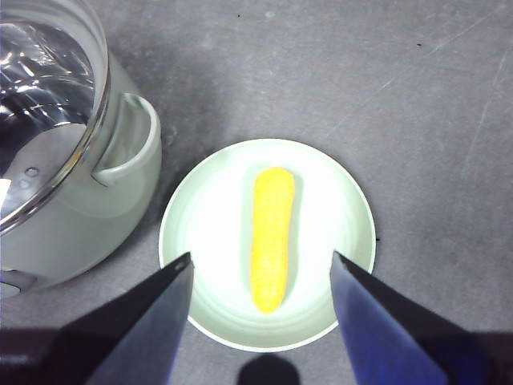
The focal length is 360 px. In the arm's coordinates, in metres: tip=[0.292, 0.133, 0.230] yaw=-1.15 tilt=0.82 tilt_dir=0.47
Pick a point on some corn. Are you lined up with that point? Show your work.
Corn: at (271, 240)
Spot straight below the gripper: (272, 321)
Offset right in the image ≈ 0.000 m
Offset up in the image ≈ 0.064 m
Image right, in the arm's axes = (cos(yaw), sin(yaw)) = (cos(-1.15), sin(-1.15)) = (0.408, -0.913)
Image up, in the arm's axes = (-sin(yaw), cos(yaw)) = (0.913, 0.408)
Move = offset right * image right + offset up * image up = 0.000 * (0.408, -0.913) + 0.064 * (0.913, 0.408) = (0.058, 0.026) m
Target = tip + move = (0.292, 0.133) + (0.058, 0.026) = (0.350, 0.159) m
Distance to move = sqrt(0.058^2 + 0.026^2) = 0.064 m
Lined up (within 0.02 m)? 0.064 >= 0.02, so no
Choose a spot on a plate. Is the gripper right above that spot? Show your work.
Plate: at (192, 217)
Spot straight below the gripper: (272, 321)
Offset right in the image ≈ -0.079 m
Offset up in the image ≈ 0.097 m
Image right, in the arm's axes = (cos(yaw), sin(yaw)) = (cos(-1.15), sin(-1.15)) = (0.408, -0.913)
Image up, in the arm's axes = (-sin(yaw), cos(yaw)) = (0.913, 0.408)
Move = offset right * image right + offset up * image up = -0.079 * (0.408, -0.913) + 0.097 * (0.913, 0.408) = (0.056, 0.112) m
Target = tip + move = (0.292, 0.133) + (0.056, 0.112) = (0.348, 0.245) m
Distance to move = sqrt(0.056^2 + 0.112^2) = 0.125 m
Lined up (within 0.02 m)? 0.125 >= 0.02, so no
